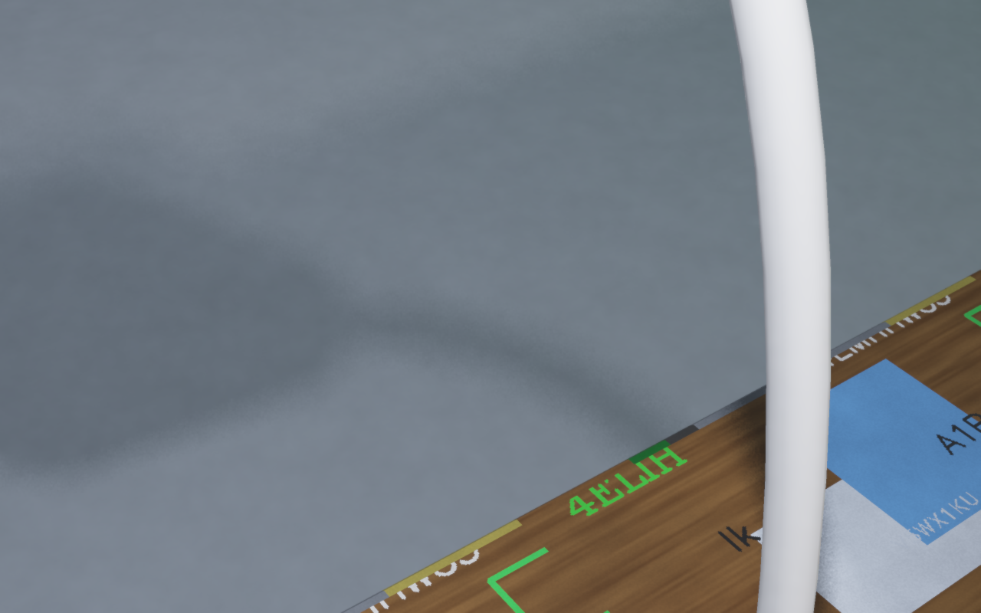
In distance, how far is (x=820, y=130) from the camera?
0.793 ft

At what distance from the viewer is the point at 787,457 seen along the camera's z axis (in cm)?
27.8

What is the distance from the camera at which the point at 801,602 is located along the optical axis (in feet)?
0.989

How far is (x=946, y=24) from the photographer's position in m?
2.168

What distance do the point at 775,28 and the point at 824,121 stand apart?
1.763 m

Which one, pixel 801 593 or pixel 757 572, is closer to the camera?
pixel 801 593

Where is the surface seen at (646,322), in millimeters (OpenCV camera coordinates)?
(178, 19, 1566)

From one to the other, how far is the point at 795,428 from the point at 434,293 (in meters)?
1.339

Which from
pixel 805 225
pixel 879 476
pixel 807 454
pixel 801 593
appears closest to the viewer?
pixel 805 225

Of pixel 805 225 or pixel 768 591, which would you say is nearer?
pixel 805 225

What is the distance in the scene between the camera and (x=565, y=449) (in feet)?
4.597

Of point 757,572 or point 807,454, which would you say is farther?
point 757,572

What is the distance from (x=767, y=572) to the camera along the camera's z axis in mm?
300

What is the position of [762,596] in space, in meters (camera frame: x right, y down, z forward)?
(0.061, 0.065, 0.306)

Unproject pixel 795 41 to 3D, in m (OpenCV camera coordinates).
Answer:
(0.051, -0.044, 0.230)

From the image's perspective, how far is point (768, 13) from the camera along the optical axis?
0.744ft

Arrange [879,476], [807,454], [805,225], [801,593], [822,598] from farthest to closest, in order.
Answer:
[879,476], [822,598], [801,593], [807,454], [805,225]

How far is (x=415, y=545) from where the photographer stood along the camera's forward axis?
1297mm

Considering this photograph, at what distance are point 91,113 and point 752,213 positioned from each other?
36.23 inches

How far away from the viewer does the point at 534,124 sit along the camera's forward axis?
191.2cm

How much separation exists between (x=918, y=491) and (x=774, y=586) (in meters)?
0.234
